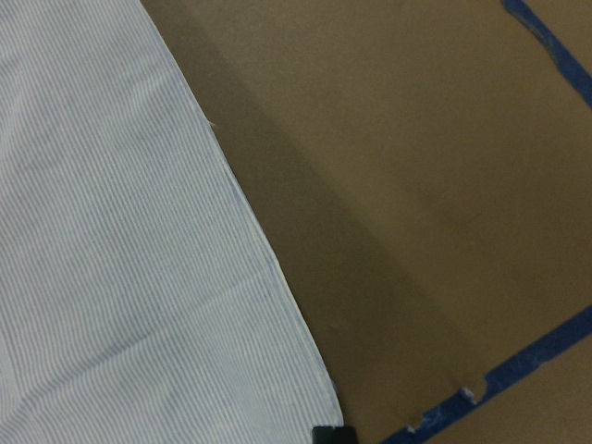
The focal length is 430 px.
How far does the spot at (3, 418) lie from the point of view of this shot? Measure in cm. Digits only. 21.5
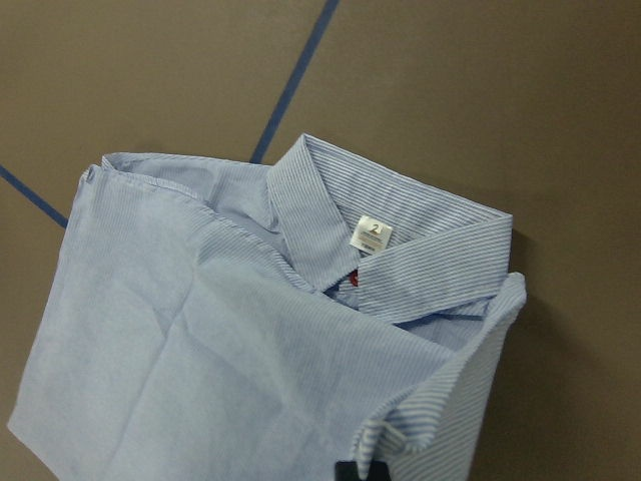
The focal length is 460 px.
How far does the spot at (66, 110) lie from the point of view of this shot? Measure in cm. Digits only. 46.8
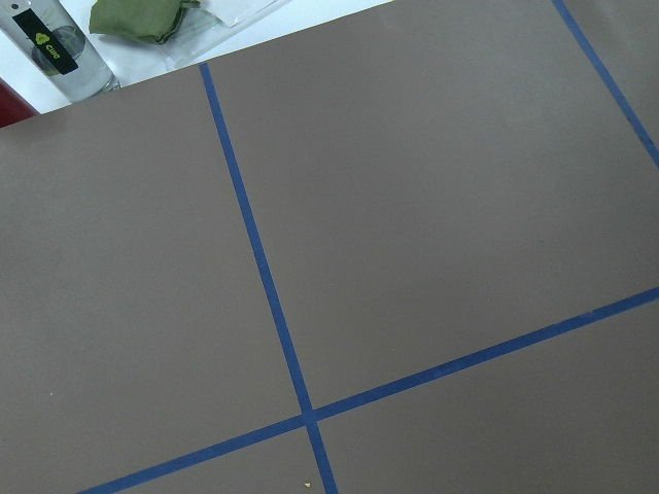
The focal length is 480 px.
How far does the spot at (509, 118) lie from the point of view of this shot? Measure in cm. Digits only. 49.2
